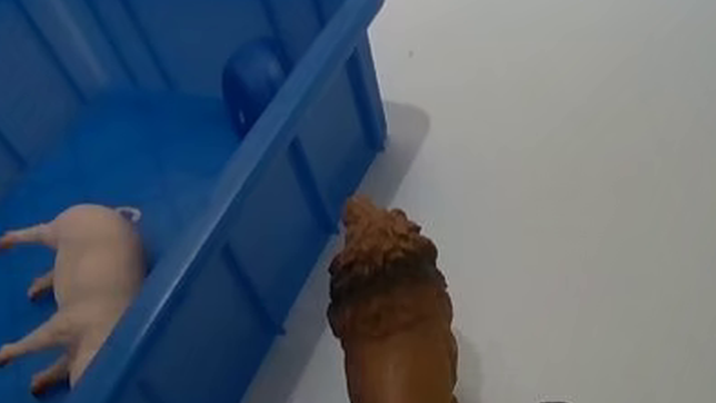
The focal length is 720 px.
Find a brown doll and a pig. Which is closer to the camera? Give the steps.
Brown doll: at (400, 363), depth ≈ 17.9 cm
Pig: at (80, 285), depth ≈ 24.3 cm
Compare the depths: 17.9 < 24.3
Answer: brown doll
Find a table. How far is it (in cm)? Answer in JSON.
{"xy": [696, 89], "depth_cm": 29.9}
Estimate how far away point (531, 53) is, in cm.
33.1
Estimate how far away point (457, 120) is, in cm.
31.1
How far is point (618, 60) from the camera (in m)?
0.317
